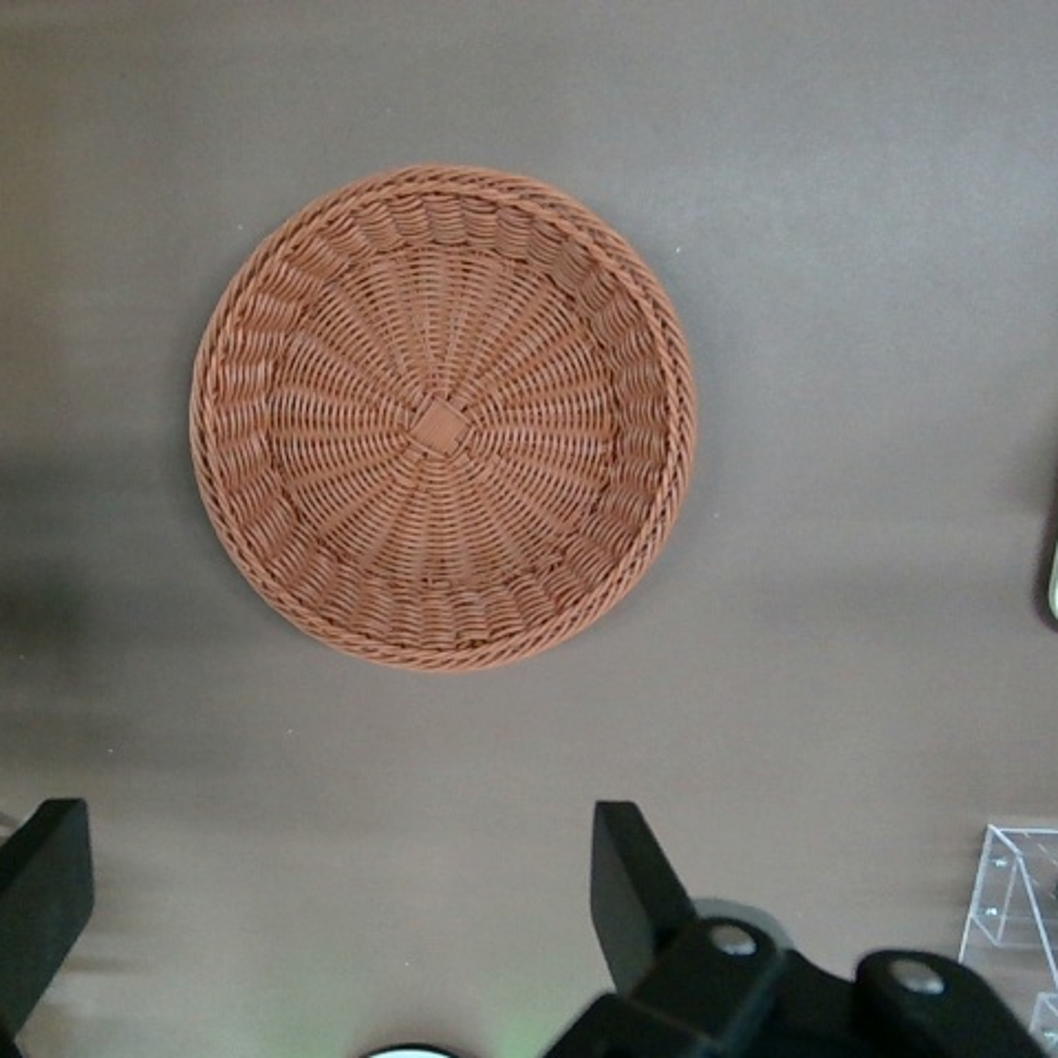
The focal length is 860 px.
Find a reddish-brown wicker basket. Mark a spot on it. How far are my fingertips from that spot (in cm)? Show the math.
Where the fingertips would meet: at (348, 814), depth ~ 16.3 cm
Reddish-brown wicker basket: at (441, 430), depth ~ 53.5 cm
Forward = object depth - fingertip depth = 53.5 - 16.3 = 37.2 cm
Right of the fingertips ~ 3.1 cm
Down from the fingertips ~ -12.1 cm
Total distance = sqrt(forward**2 + right**2 + down**2) = sqrt(37.2**2 + 3.1**2 + (-12.1)**2) = 39.2 cm
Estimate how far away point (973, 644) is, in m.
0.564
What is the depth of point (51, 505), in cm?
57.7
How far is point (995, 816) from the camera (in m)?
0.594
